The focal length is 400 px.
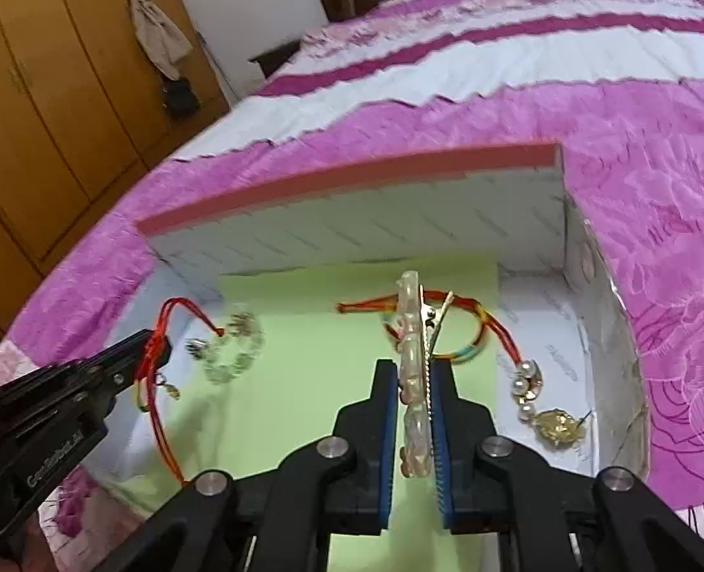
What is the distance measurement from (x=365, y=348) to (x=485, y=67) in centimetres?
44.5

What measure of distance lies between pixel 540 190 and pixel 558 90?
0.279 m

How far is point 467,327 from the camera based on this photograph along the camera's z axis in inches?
7.44

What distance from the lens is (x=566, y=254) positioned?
172mm

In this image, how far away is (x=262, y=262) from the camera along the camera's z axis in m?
0.250

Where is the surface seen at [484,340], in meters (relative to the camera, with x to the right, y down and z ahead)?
(0.063, 0.026, 0.180)

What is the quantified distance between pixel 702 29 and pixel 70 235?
226.0 centimetres

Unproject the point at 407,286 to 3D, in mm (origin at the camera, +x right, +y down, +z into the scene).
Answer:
(20, 0, 139)

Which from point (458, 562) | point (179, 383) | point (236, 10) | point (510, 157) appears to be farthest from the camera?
point (236, 10)

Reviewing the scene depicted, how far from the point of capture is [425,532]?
0.431ft

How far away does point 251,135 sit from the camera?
61.0 centimetres

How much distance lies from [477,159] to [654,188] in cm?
14.6

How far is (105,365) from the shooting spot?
159 millimetres

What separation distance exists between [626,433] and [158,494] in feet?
0.757

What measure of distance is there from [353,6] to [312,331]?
1.819m

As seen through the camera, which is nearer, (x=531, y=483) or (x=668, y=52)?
(x=531, y=483)

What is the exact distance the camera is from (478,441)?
7.8 cm

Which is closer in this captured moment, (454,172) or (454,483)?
(454,483)

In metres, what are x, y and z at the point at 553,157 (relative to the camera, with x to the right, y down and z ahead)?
(0.077, -0.050, 0.133)

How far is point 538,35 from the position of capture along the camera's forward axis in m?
0.519

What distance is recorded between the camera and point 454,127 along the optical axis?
1.111 feet

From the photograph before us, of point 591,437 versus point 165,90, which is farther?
point 165,90

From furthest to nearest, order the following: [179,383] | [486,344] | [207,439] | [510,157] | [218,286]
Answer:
[218,286]
[179,383]
[207,439]
[486,344]
[510,157]
